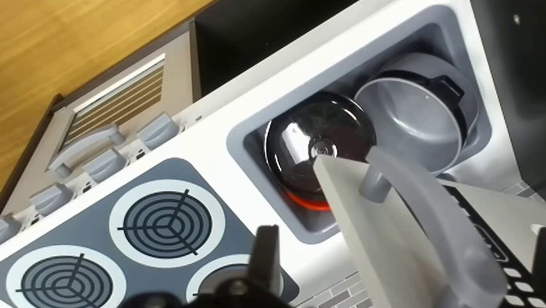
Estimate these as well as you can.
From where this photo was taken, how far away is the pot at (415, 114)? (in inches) I'd say 22.1 inches.
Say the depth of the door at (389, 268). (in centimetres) Approximately 16.7 centimetres.
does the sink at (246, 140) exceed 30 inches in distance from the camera Nope
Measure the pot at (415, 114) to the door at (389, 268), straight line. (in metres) Just about 0.425 metres.
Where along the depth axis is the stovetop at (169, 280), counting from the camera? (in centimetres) It's 55.2 centimetres away.
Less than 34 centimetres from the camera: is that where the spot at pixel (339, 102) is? Nope
